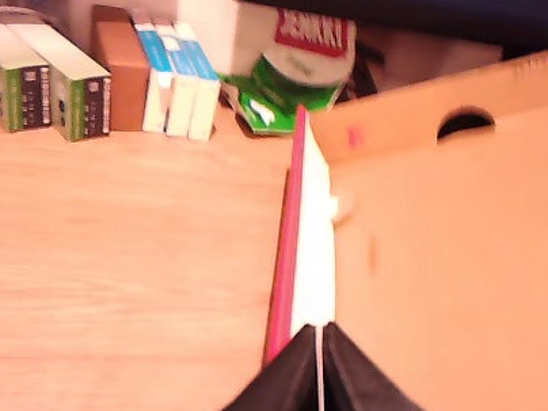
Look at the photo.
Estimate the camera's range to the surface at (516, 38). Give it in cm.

47.9 cm.

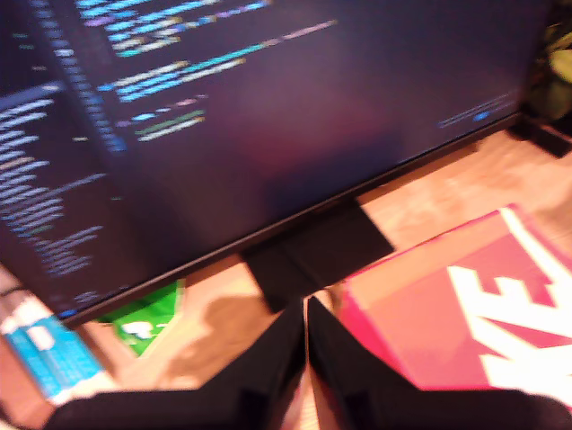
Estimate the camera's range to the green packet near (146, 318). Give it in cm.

48.2 cm.

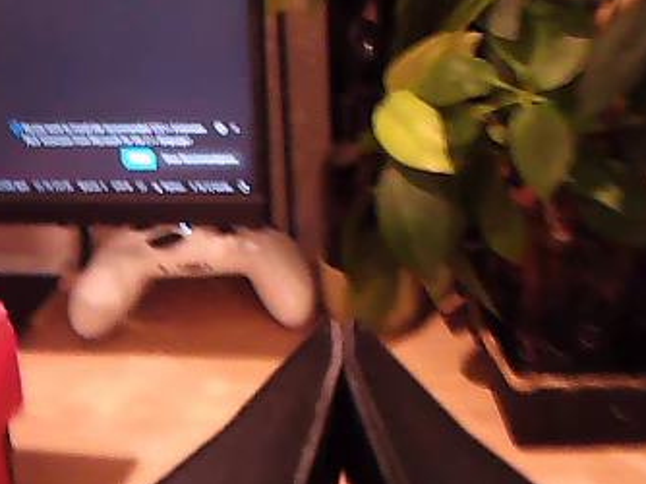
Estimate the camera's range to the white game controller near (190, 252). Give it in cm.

58.1 cm.

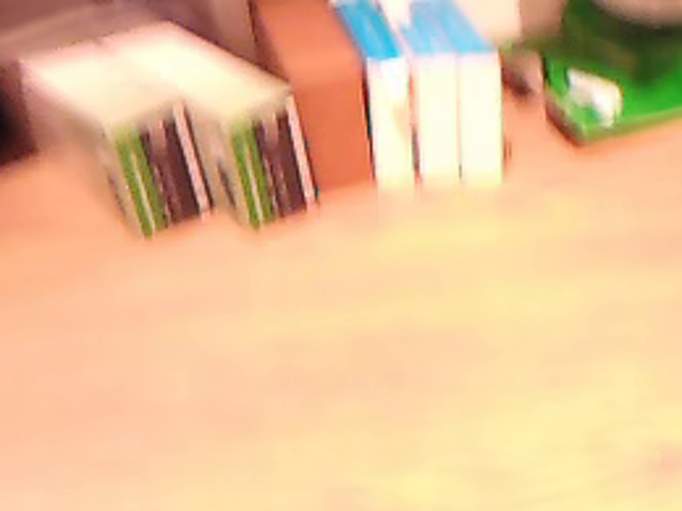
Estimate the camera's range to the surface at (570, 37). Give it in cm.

57.7 cm.

